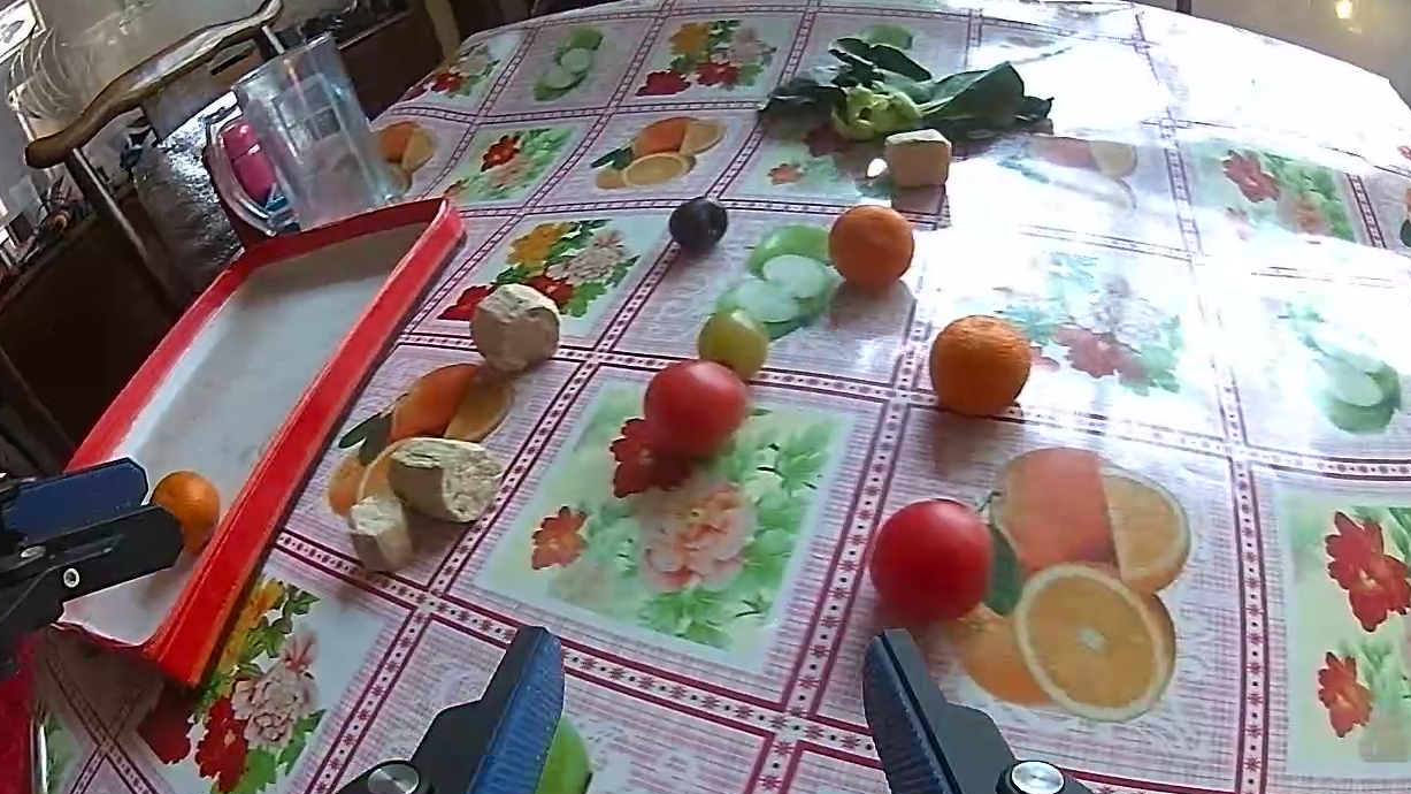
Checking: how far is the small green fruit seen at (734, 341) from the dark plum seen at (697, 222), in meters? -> Straight line: 0.096 m.
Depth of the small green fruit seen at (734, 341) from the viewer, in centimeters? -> Roughly 24.8 cm from the viewpoint.
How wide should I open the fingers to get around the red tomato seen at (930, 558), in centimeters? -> Maybe 3.2 cm.
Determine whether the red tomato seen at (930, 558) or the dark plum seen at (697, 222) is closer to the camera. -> The closer one is the red tomato.
